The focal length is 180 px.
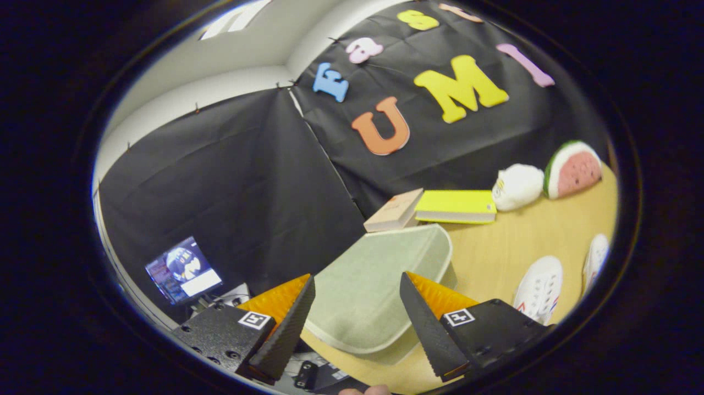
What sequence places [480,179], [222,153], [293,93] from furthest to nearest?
1. [293,93]
2. [222,153]
3. [480,179]

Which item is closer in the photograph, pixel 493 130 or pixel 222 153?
pixel 493 130

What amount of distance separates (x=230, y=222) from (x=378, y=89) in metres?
1.181

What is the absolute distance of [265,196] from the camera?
3.132 feet

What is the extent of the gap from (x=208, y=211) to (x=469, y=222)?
124.4 cm

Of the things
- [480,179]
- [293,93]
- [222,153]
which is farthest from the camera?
[293,93]

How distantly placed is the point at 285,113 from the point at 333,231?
1.044 m

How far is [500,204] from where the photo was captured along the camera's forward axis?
394 millimetres

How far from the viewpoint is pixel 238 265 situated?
0.797 meters

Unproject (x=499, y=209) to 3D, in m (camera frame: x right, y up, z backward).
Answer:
(0.423, -0.026, -0.403)

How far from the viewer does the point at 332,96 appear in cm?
93.2

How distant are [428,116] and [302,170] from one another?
81.8cm

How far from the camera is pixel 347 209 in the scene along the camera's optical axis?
1.161 m

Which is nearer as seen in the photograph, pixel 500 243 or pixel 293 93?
pixel 500 243

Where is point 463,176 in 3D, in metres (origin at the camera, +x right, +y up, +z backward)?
(0.476, 0.128, -0.681)

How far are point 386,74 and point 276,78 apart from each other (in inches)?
47.41

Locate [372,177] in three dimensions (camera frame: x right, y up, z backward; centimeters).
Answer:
(9.0, 15.4, -98.8)

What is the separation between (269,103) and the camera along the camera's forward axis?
3.378 feet

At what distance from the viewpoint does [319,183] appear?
1.112 meters

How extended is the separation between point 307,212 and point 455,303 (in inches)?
40.76

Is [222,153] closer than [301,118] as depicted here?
Yes

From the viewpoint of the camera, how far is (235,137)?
0.893m

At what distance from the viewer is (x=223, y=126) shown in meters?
0.840
